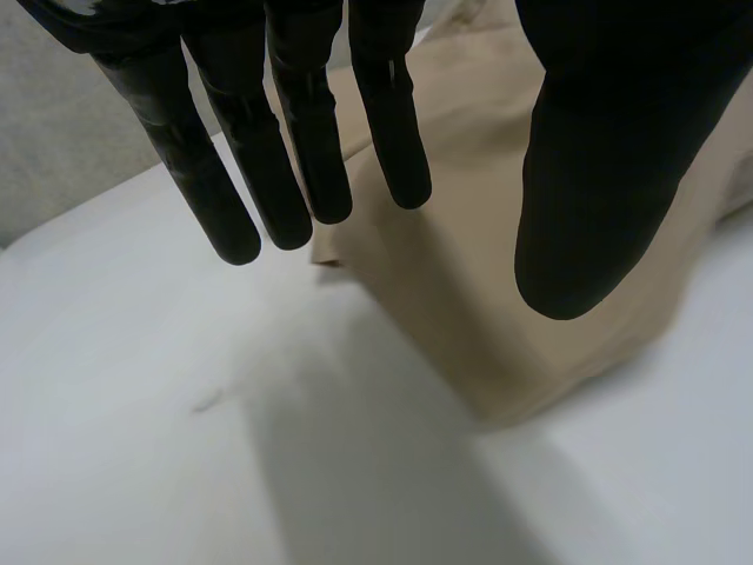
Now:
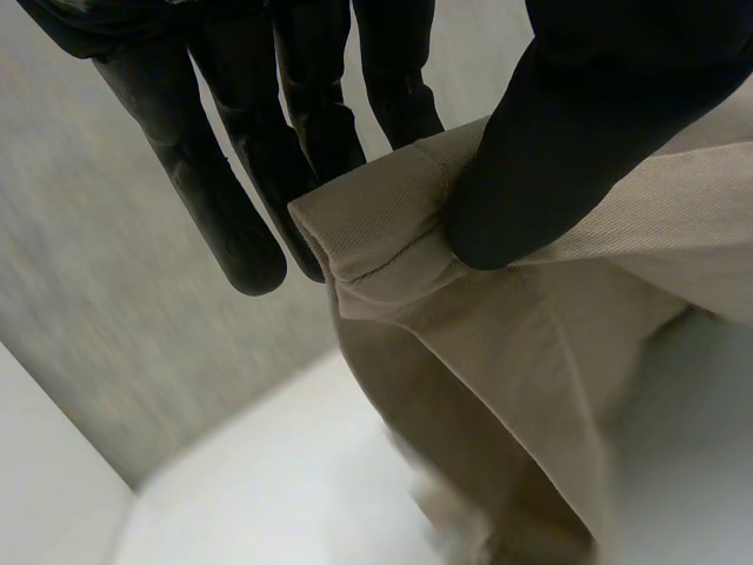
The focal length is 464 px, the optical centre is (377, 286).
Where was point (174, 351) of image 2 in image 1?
[46, 105]
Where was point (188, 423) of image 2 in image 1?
[71, 193]
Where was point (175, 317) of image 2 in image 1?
[43, 61]
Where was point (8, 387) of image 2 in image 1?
out of view
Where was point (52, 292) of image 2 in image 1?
out of view
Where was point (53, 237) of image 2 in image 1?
out of view
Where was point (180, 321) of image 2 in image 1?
[50, 68]
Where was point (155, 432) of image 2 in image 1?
[31, 199]
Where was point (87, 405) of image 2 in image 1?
out of view
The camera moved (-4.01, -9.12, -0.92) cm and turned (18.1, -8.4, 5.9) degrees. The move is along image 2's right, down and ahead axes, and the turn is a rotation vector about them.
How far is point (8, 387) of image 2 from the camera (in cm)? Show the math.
Match in image 1: out of view, so can't triangulate
Estimated depth ~ 60.7 cm
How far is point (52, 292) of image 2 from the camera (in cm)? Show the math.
Match in image 1: out of view, so can't triangulate
Estimated depth ~ 65.3 cm
